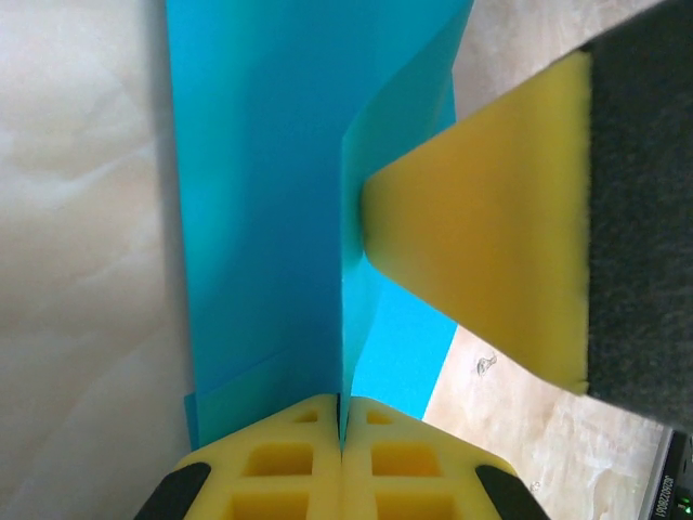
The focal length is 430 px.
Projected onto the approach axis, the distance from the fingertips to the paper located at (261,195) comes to 0.5 inches.
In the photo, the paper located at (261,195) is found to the left of the gripper.
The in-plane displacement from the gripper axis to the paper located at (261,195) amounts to 0.7 inches to the left and 1.8 inches up.
